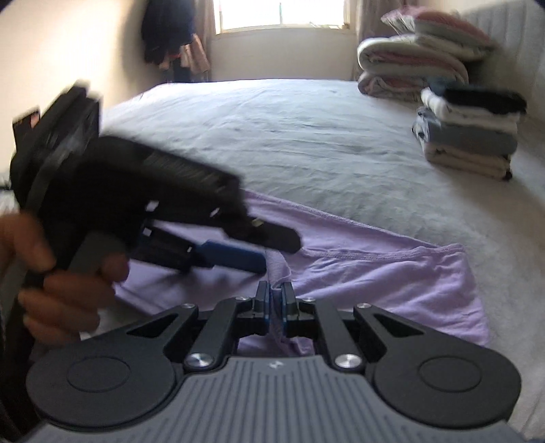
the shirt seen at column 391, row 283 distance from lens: 17.5 cm
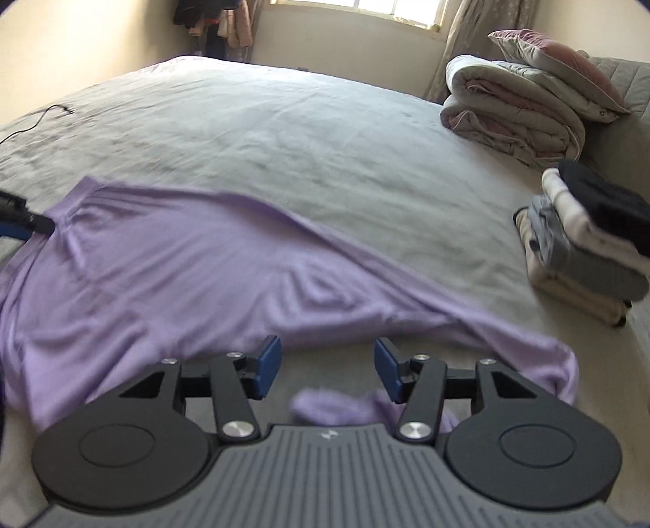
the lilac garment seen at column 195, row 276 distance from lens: 23.4 cm
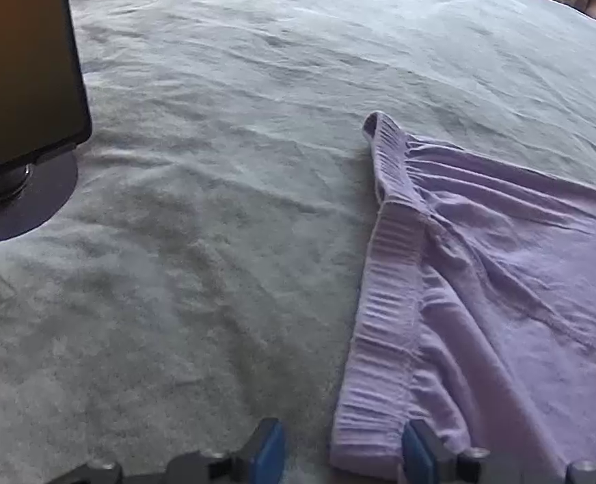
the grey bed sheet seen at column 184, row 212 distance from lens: 23.0 cm
